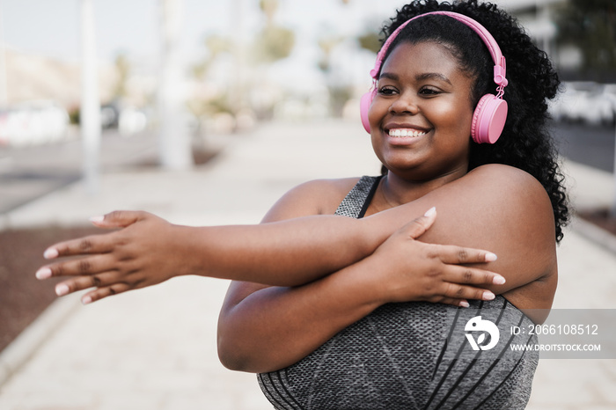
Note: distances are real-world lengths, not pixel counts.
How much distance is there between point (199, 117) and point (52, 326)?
737 inches

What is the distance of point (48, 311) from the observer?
5582 mm

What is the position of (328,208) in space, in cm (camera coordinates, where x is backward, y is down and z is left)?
(-171, 1, -5)

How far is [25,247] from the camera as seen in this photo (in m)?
7.93

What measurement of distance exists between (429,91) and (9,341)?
445 cm

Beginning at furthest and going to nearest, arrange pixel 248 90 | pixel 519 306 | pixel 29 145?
pixel 248 90 → pixel 29 145 → pixel 519 306

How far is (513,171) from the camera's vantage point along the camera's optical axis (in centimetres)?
152

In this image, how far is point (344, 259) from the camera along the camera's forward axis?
144 cm

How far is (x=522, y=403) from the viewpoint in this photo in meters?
1.54

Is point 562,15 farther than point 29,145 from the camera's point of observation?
No

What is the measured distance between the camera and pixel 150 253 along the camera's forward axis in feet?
4.09

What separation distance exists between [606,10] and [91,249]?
895 centimetres

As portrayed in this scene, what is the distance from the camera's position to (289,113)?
48781mm

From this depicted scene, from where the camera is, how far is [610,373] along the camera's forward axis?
424 cm

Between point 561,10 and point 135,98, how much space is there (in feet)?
189

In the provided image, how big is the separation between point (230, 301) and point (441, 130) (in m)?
0.67

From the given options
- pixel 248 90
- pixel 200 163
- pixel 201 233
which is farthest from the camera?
pixel 248 90

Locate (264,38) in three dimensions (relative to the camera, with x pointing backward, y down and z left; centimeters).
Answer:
(-5841, -1482, 387)

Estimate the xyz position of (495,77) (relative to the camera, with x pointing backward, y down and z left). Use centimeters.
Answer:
(-161, -31, -46)

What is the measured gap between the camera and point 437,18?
163 centimetres

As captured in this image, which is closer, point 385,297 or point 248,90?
point 385,297

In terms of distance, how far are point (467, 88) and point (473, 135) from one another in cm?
12

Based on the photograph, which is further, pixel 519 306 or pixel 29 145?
pixel 29 145
